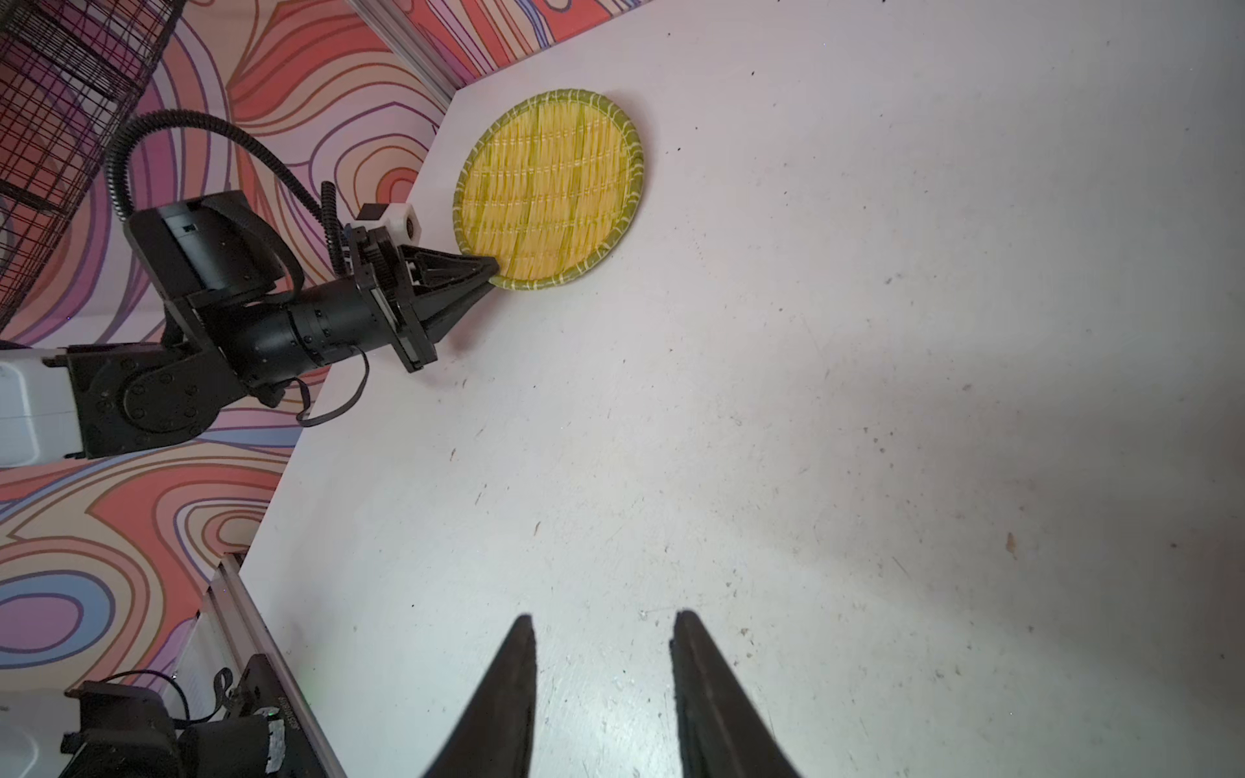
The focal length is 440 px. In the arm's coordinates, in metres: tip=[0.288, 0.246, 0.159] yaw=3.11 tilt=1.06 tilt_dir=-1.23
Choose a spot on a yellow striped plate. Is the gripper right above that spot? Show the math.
Yellow striped plate: pixel (550, 188)
Going straight down, the gripper lands at: (780, 640)
Offset right in the picture ≈ -0.148 m
Offset up in the picture ≈ 0.360 m
Picture right, in the arm's axes = (cos(yaw), sin(yaw)) = (cos(3.11), sin(3.11)) = (-1.000, 0.032)
Picture up, in the arm's axes = (-sin(yaw), cos(yaw)) = (-0.032, -1.000)
Move = offset right × picture right + offset up × picture up = -0.148 × (-1.000, 0.032) + 0.360 × (-0.032, -1.000) = (0.136, -0.365) m
Goal = tip + move = (0.288, 0.246) + (0.136, -0.365) = (0.424, -0.119) m
Distance to move = √(0.136² + (-0.365)²) = 0.390 m
Lined up (within 0.02 m)? 0.390 ≥ 0.02, so no
